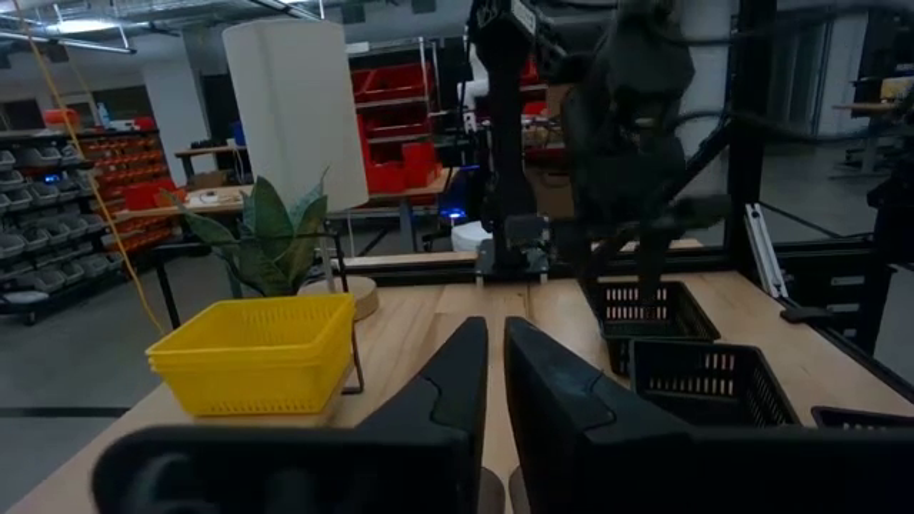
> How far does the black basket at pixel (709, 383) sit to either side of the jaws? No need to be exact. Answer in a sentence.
Lining my fingers up with the black basket at pixel (709, 383) takes a sideways move of 23 cm to the right.
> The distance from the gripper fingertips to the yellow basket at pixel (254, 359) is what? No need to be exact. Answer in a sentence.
The gap between the jaw tips and the yellow basket at pixel (254, 359) is about 33 cm.
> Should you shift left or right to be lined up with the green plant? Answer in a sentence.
To reach the green plant, the hand has to go left.
